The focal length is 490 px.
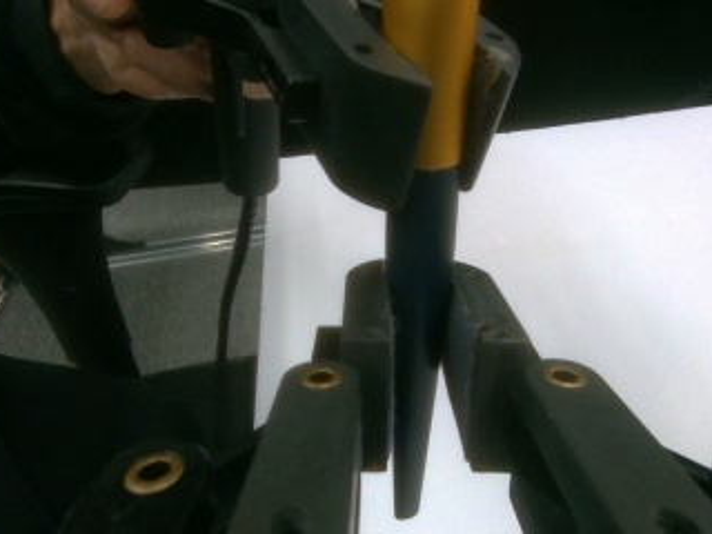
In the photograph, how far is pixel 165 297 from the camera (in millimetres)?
1288

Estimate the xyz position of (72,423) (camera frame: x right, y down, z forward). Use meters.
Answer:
(-0.180, 0.100, 0.309)

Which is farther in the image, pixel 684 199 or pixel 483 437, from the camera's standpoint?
pixel 684 199

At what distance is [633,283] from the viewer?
0.340m

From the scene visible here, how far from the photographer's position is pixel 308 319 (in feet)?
1.125

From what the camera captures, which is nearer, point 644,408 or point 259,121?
point 259,121

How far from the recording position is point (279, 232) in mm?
413

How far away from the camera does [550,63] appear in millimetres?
1007

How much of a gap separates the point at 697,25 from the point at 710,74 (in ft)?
0.423

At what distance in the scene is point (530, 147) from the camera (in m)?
0.471

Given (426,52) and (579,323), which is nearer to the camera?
(426,52)

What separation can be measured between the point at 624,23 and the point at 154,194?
1397mm

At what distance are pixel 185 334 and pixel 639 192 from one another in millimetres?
1052

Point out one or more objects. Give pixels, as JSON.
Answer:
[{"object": "dark tapered handle", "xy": [421, 359]}]

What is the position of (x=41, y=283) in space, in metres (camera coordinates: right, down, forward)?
(-0.280, 0.015, 0.435)

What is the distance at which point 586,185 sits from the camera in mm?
423

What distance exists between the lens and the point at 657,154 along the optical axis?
0.447 meters

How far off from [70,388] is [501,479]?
28.3 centimetres
